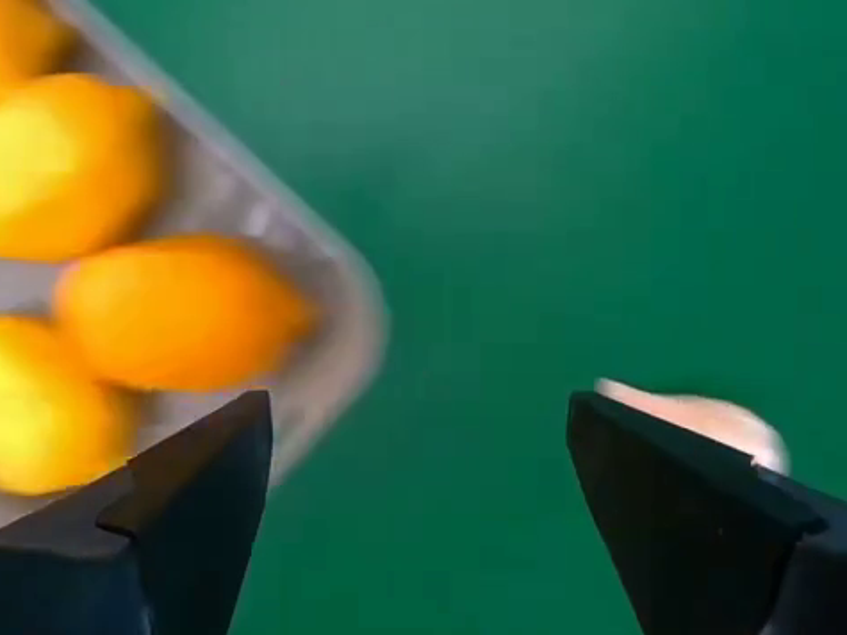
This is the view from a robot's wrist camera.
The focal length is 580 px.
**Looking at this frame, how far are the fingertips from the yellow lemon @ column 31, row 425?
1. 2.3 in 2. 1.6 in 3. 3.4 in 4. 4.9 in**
4

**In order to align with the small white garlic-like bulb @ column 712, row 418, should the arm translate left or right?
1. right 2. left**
1

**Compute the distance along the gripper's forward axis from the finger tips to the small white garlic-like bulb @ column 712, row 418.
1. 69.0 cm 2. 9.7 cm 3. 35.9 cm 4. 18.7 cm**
2

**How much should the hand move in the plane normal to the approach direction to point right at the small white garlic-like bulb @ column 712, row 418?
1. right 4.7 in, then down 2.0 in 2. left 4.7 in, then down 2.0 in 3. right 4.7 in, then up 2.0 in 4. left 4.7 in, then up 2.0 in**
1

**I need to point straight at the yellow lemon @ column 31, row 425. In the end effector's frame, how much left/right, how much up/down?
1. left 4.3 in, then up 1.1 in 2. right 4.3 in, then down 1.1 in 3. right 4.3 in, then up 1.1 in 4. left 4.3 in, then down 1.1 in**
4

